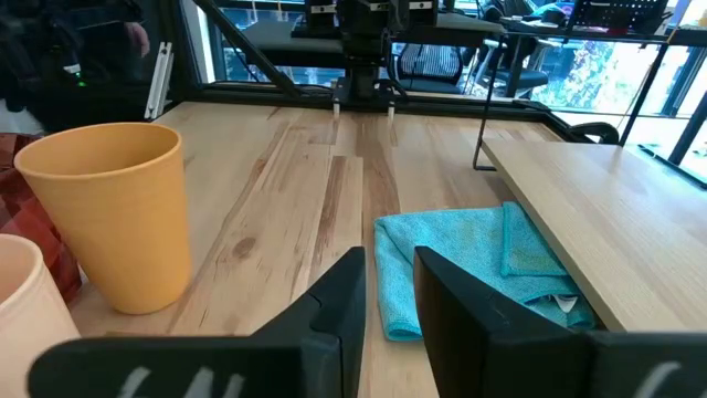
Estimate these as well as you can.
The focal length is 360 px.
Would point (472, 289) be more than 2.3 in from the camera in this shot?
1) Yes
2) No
1
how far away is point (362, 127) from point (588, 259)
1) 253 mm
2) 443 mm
2
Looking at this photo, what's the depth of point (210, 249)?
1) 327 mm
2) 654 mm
1
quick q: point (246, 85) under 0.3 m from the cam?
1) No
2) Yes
1
